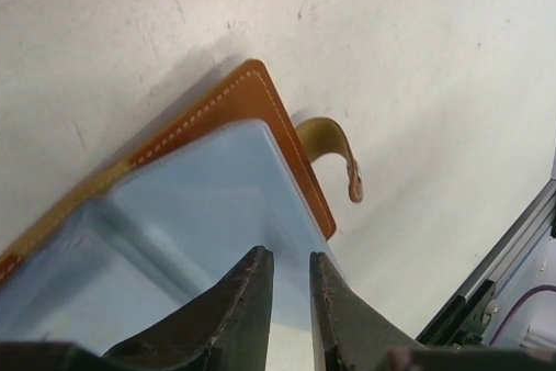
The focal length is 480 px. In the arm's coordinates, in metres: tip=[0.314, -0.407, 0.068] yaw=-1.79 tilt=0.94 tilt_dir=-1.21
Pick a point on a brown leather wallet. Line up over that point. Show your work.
Brown leather wallet: at (241, 98)
Where the gripper would land: (182, 208)
Gap right in the picture ≈ 0.029 m
Gap up in the picture ≈ 0.039 m
Picture right, in the arm's axes = (cos(yaw), sin(yaw)) = (cos(-1.79), sin(-1.79)) = (-0.217, -0.976)
Picture up, in the arm's axes = (-sin(yaw), cos(yaw)) = (0.976, -0.217)
Move = gap right × picture right + gap up × picture up = 0.029 × (-0.217, -0.976) + 0.039 × (0.976, -0.217) = (0.032, -0.037) m
Goal = tip + move = (0.314, -0.407) + (0.032, -0.037) = (0.346, -0.444) m
Length of the move = √(0.032² + (-0.037)²) = 0.049 m
Lined up before the move (within 0.02 m)? 0.049 ≥ 0.02, so no
